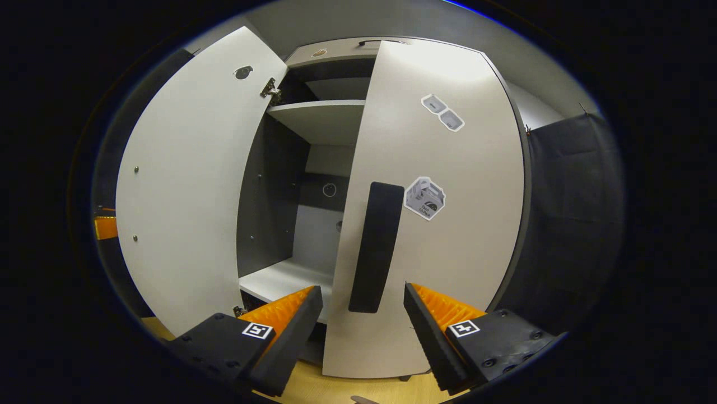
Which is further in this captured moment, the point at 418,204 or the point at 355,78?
the point at 355,78

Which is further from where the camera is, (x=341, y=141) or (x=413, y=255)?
(x=341, y=141)

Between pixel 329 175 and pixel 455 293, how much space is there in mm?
462

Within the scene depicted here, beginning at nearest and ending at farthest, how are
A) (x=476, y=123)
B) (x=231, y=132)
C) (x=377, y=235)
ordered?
(x=377, y=235)
(x=476, y=123)
(x=231, y=132)

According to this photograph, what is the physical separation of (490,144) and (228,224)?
0.448 meters

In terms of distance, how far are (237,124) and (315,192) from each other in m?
0.324

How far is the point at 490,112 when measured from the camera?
16.8 cm

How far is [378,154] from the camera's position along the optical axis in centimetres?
18.1

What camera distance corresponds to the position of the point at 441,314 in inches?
3.25

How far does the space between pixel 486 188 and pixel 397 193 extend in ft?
0.405

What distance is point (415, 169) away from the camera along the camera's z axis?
17.7cm

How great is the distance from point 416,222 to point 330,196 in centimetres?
36.8

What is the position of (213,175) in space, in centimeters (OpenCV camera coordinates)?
(-24.5, -5.9, 21.9)

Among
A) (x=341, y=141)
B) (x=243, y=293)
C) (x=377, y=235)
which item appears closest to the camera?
(x=377, y=235)

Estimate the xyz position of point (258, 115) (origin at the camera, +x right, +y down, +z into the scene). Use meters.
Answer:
(-0.209, -0.213, 0.279)

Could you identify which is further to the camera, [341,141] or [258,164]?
[341,141]

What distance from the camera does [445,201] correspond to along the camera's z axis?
17.4 cm

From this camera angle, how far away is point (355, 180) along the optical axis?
0.182 meters

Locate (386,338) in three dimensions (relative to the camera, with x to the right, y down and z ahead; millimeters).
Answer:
(37, 208, 181)

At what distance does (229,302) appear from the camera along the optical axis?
9.93 inches

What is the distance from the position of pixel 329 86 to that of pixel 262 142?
285mm

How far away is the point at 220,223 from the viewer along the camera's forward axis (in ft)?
0.822

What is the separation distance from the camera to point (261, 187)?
0.361 m
